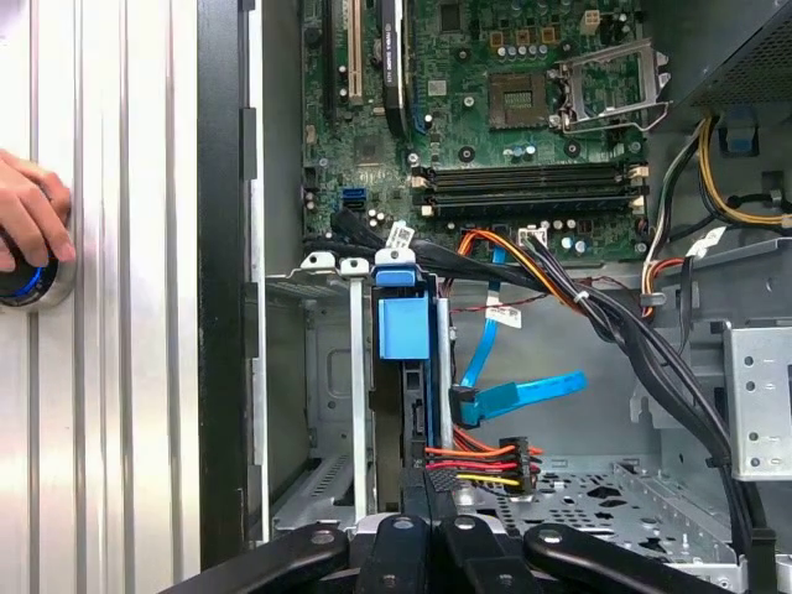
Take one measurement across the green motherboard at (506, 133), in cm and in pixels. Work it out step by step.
Actual size ≈ 24.0 cm
Edge pixels: (305, 133), (640, 133)
Size in the image = 640 - 305 = 335 px
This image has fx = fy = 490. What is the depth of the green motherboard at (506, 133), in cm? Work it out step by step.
Depth = focal length * actual size / size in the image = 490 * 24.0 / 335 = 35.1 cm
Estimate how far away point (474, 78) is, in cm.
35.8
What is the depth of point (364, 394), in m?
0.218
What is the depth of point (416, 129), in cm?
34.9
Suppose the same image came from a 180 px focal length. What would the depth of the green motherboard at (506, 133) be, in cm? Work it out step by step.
Depth = focal length * actual size / size in the image = 180 * 24.0 / 335 = 12.9 cm
